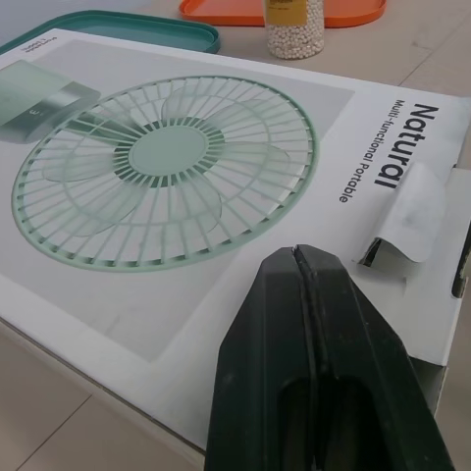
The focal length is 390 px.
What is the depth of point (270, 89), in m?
0.162
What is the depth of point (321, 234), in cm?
11.2
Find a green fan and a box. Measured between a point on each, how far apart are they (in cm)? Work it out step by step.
Green fan: at (177, 169), depth ≈ 13.4 cm
Box: at (137, 174), depth ≈ 13.4 cm
Difference across the image ≈ 1.4 cm
Depth difference = 13.4 − 13.4 = 0.0 cm
Total distance = √(difference across the image² + depth difference²) = √(1.4² + 0.0²) = 1.4 cm
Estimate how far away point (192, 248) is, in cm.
11.2
